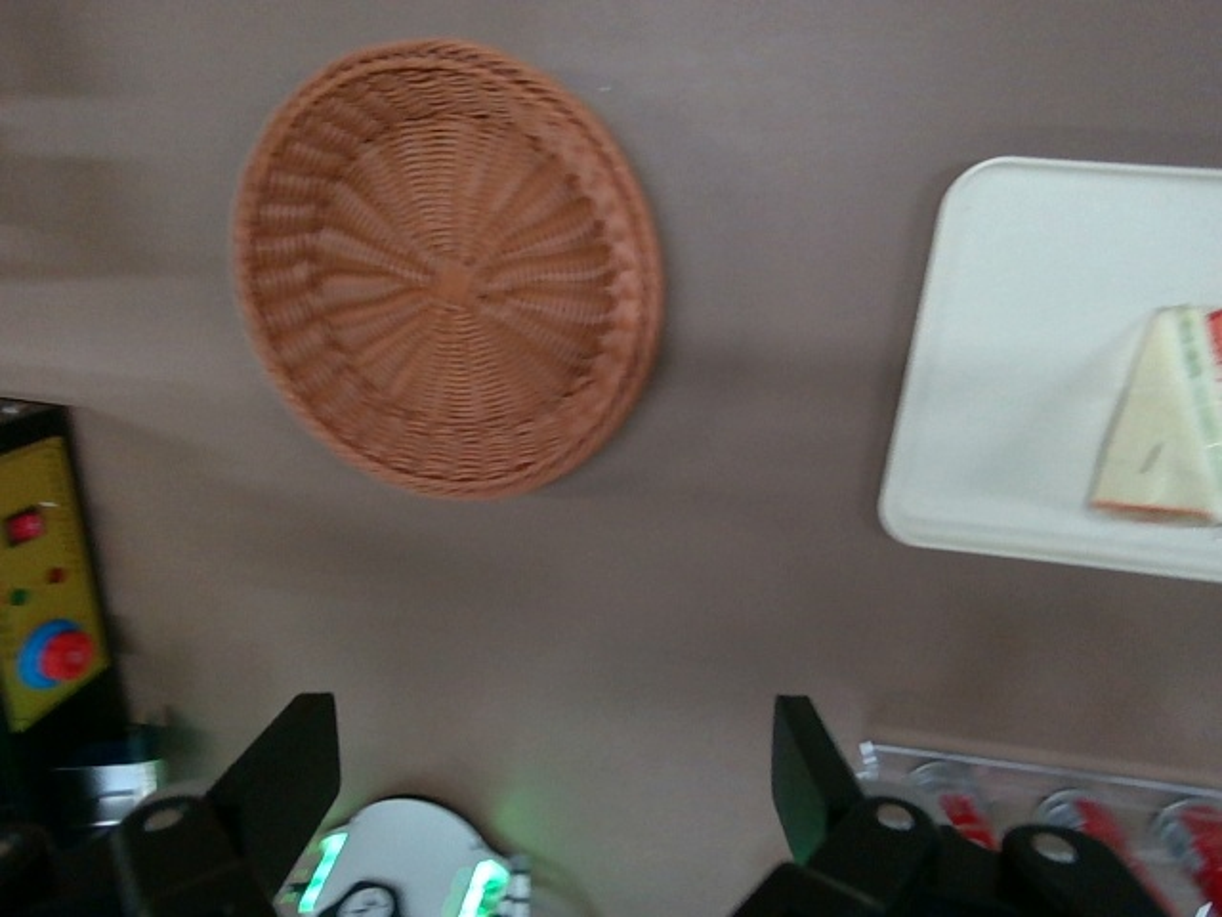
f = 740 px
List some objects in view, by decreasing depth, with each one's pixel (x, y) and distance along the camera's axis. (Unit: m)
- yellow black control box: [60, 686]; 0.647 m
- red can: [951, 784]; 0.611 m
- red can: [1074, 809]; 0.592 m
- round wicker basket: [449, 268]; 0.524 m
- white rectangular tray: [1045, 279]; 0.476 m

